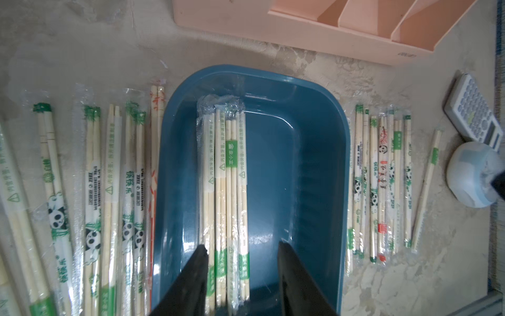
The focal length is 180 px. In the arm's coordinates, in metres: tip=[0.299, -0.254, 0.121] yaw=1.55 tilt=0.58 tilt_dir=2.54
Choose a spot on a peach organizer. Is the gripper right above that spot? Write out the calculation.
Peach organizer: pixel (390, 32)
Where the gripper would land: (216, 209)
Error right in the image ≈ 0.190 m
Error up in the image ≈ 0.181 m
Image right, in the arm's axes = (cos(yaw), sin(yaw)) = (cos(1.55), sin(1.55)) = (0.021, 1.000)
Image up, in the arm's axes = (-sin(yaw), cos(yaw)) = (-1.000, 0.021)
Move = error right * image right + error up * image up = 0.190 * (0.021, 1.000) + 0.181 * (-1.000, 0.021) = (-0.177, 0.194) m
Target = tip + move = (0.299, -0.254) + (-0.177, 0.194) = (0.122, -0.060) m
Distance to move = sqrt((-0.177)^2 + 0.194^2) = 0.263 m
Lined up (within 0.02 m)? 0.263 >= 0.02, so no
